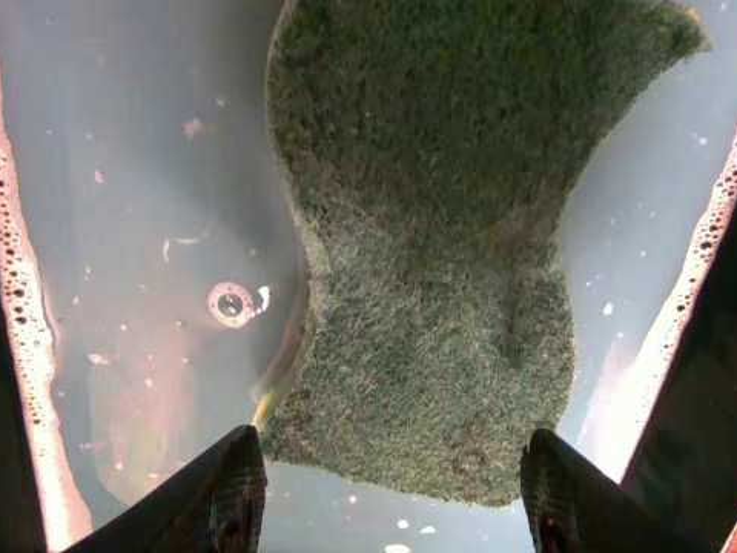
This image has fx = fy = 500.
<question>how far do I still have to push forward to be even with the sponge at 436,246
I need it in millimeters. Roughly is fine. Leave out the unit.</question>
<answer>25</answer>
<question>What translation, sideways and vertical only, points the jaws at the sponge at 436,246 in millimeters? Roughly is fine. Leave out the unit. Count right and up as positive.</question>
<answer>(10, 32)</answer>
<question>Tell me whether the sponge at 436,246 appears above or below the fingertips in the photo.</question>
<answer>above</answer>
